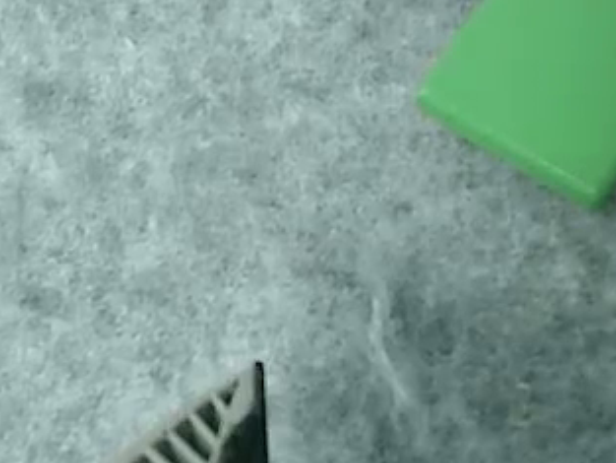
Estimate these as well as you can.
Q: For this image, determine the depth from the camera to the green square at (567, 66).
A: Roughly 14.3 cm
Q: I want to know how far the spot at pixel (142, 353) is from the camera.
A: Roughly 16.4 cm
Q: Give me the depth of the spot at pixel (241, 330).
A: Roughly 15.9 cm
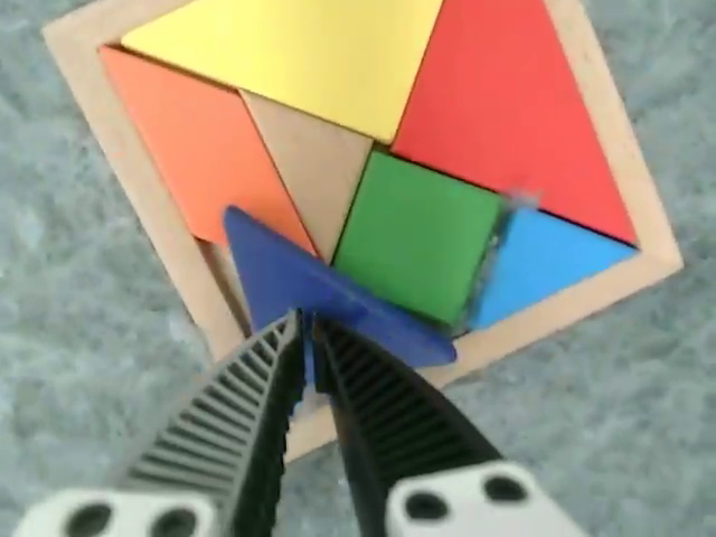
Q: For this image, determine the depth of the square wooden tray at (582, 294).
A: Roughly 13.1 cm
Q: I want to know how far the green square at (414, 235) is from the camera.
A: Roughly 12.6 cm
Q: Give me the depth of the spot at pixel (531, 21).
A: Roughly 12.3 cm
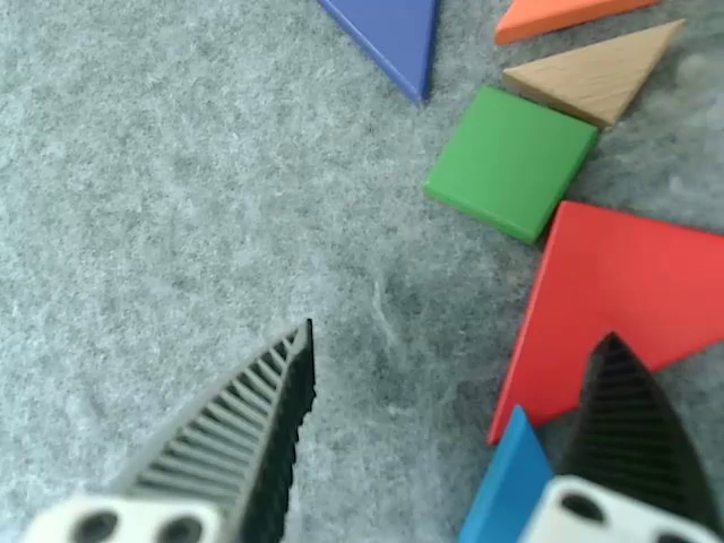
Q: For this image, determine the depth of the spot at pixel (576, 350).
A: Roughly 12.8 cm
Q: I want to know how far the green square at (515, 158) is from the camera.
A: Roughly 14.1 cm
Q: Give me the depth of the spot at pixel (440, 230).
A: Roughly 15.2 cm
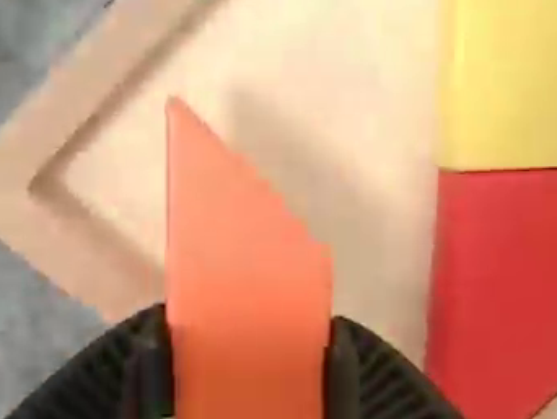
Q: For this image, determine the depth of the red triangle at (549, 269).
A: Roughly 14.0 cm
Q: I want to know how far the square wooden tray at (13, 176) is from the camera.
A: Roughly 12.4 cm
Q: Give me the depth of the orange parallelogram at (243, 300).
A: Roughly 12.0 cm
